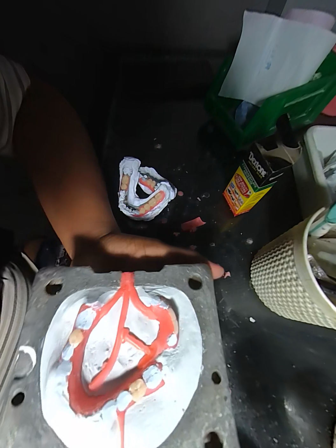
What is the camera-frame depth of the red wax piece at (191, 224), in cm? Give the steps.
Edge pixels: (182, 230), (204, 221)
True span across the view ≈ 3.2 cm
Span in pixels = √((204 − 182)² + (230 − 221)²) = 24 px
Focal length ≈ 190 px
Depth = focal length × true span / span in pixels = 190 × 3.2 / 24 = 25.3 cm
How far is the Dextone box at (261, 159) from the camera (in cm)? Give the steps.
Edge pixels: (293, 132), (227, 203)
True span across the view ≈ 11.2 cm
Span in pixels = √((293 − 227)² + (203 − 132)²) = 97 px
Depth = focal length × true span / span in pixels = 190 × 11.2 / 97 = 21.9 cm
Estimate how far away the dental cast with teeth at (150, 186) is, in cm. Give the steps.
Edge pixels: (137, 158), (137, 220)
True span across the view ≈ 8.2 cm
Span in pixels = 220 − 158 = 62 px
Depth = focal length × true span / span in pixels = 190 × 8.2 / 62 = 25.1 cm
